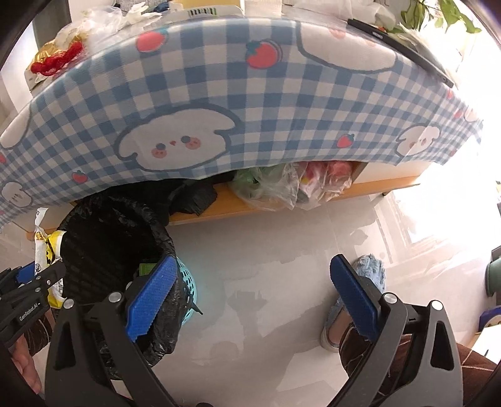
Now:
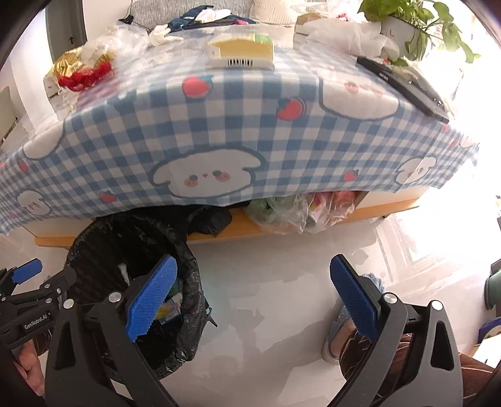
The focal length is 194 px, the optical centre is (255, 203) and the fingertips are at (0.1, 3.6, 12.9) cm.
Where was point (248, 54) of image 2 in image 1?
[212, 4]
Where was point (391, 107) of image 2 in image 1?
[387, 58]
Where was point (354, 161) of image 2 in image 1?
[349, 123]
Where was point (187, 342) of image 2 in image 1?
[164, 333]
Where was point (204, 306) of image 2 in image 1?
[183, 293]
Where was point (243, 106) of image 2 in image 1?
[204, 54]
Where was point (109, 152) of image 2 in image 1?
[72, 128]
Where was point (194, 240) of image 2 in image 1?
[178, 221]
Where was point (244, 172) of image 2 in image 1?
[217, 137]
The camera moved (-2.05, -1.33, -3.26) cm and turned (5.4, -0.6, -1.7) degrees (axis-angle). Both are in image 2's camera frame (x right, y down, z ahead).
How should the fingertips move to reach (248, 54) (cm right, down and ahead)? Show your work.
Same point in image 1: (212, 4)
Lens distortion: too large to triangulate
Depth: about 12.6 cm
Right of the camera: about -0.5 cm
Down from the camera: about -12.5 cm
From the fingertips = (right, down, depth) - fingertips = (-0.5, -12.5, 12.6) - (0.1, 3.6, 12.9) = (-0.6, -16.1, -0.3) cm
Would the fingertips close on that exact spot? no
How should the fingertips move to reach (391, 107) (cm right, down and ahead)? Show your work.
Same point in image 1: (387, 58)
Lens distortion: too large to triangulate
Depth: about 14.8 cm
Right of the camera: about 14.4 cm
Down from the camera: about -10.3 cm
From the fingertips = (right, down, depth) - fingertips = (14.4, -10.3, 14.8) - (0.1, 3.6, 12.9) = (14.3, -13.9, 1.9) cm
Would the fingertips close on that exact spot? no
